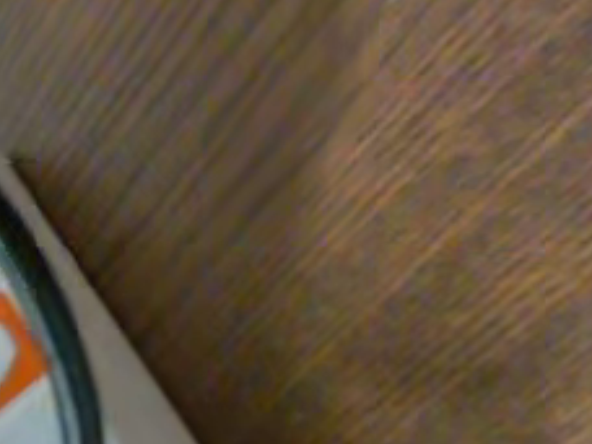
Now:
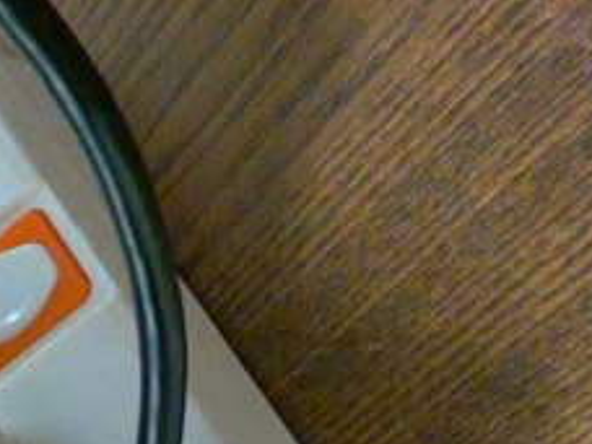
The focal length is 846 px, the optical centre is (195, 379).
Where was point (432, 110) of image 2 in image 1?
[348, 205]
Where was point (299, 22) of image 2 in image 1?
[234, 122]
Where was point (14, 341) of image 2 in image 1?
out of view
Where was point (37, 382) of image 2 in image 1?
out of view
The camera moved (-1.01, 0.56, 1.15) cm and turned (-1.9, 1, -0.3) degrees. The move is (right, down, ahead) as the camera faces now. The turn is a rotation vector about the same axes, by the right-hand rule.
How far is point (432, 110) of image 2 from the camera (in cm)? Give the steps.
In image 1: (348, 205)
Lens distortion: small
With the camera's turn undone = (348, 205) rotated by (1.9, -1, 0.3) degrees = (335, 177)
Disparity in x = 335 - 432 = -97 px
Pixels from centre = 335 - 195 = 140 px
Depth = (focal length · move right - pixels from centre · move ahead) / disparity = (846 · (-1.01) - 140 · 1.15) / (-97) = (-854.46 - 161) / (-97) = -1015.46 / (-97) = 10.5 cm
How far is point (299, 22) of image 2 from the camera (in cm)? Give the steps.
In image 1: (234, 122)
Lens distortion: small
With the camera's turn undone = (234, 122) rotated by (1.9, -1, 0.3) degrees = (221, 91)
Disparity in x = 221 - 299 = -78 px
Pixels from centre = 221 - 195 = 26 px
Depth = (focal length · move right - pixels from centre · move ahead) / disparity = (846 · (-1.01) - 26 · 1.15) / (-78) = (-854.46 - 29.9) / (-78) = -884.36 / (-78) = 11.3 cm
